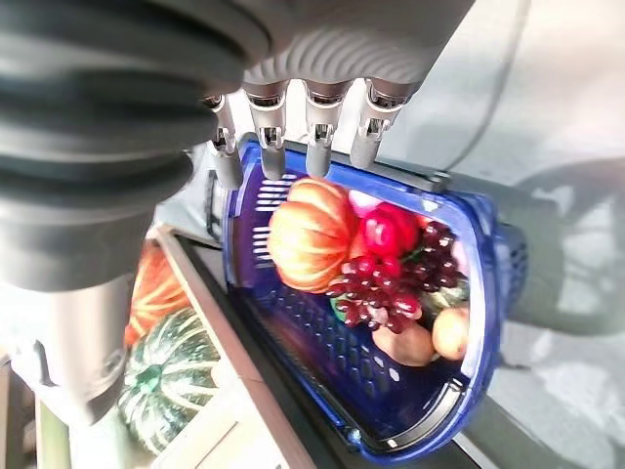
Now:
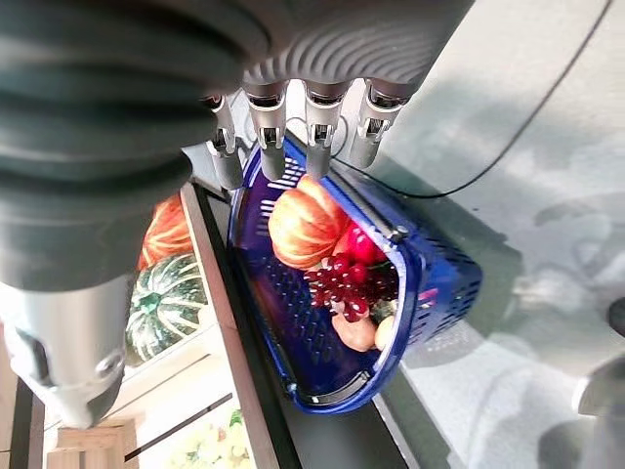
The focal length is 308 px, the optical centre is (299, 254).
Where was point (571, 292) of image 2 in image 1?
out of view
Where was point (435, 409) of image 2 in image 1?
[522, 416]
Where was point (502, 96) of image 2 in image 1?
[471, 56]
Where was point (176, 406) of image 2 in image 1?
out of view
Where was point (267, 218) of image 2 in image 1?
[263, 246]
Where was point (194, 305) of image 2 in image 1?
[205, 365]
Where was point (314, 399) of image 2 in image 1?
[391, 442]
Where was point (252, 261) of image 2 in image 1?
[260, 298]
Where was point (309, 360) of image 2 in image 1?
[363, 394]
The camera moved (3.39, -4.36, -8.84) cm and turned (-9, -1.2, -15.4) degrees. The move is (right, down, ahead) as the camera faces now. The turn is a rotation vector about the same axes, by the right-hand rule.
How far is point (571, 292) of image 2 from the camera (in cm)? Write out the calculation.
In image 1: out of view, so can't triangulate
Depth by eye ≈ 50.4 cm
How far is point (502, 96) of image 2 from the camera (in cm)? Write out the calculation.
In image 1: (471, 56)
Lens distortion: small
Without the rotation = (471, 56) rotated by (9, 1.2, 15.4) degrees = (559, 40)
Shift in x = 559 − 502 = 57 px
Pixels from centre = 559 − 299 = 260 px
Depth = (focal length × move right − pixels from centre × move ahead) ÷ shift = (308 × 3.39 − 260 × (-8.84)) ÷ 57 = (1044.12 − (-2298.4)) ÷ 57 = 3342.52 ÷ 57 = 58.6 cm
